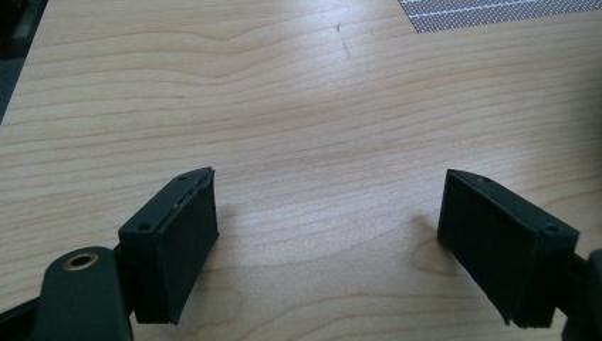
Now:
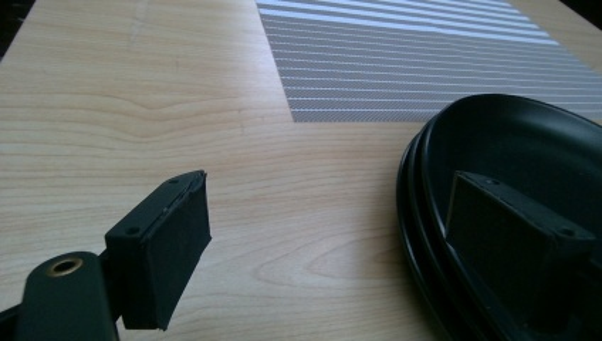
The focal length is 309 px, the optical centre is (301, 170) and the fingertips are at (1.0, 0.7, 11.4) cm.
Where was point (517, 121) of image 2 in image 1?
out of view
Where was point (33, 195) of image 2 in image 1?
[97, 166]
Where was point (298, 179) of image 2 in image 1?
[444, 112]
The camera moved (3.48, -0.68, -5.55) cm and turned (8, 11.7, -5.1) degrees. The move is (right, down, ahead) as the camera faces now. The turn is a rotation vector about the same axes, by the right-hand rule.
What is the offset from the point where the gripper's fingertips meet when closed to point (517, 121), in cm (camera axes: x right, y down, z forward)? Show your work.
Same point in image 1: out of view, so can't triangulate
Estimated depth: about 22.5 cm
Right of the camera: about 15.9 cm
Down from the camera: about -3.6 cm
From the fingertips = (right, down, depth) - fingertips = (15.9, -3.6, 22.5) - (1.0, 0.7, 11.4) = (14.9, -4.3, 11.1) cm
Would closing now pinch that exact spot? no
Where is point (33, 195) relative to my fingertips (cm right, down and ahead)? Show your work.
Same point in image 1: (97, 166)
Lens distortion: small
With the camera's turn undone = (97, 166) rotated by (-8, -11.7, 5.1) degrees = (-11, 188)
Parallax in x = -11 - 33 = -44 px
Pixels from centre = -11 - 301 = -312 px
Depth = (focal length * move right - pixels from centre * move ahead) / parallax = (309 * 3.48 - (-312) * (-5.55)) / (-44) = (1075.32 - 1731.6) / (-44) = -656.28 / (-44) = 14.9 cm
Right of the camera: about -13.1 cm
Down from the camera: about 1.2 cm
From the fingertips = (right, down, depth) - fingertips = (-13.1, 1.2, 14.9) - (1.0, 0.7, 11.4) = (-14.1, 0.5, 3.5) cm
Would closing now pinch that exact spot? no
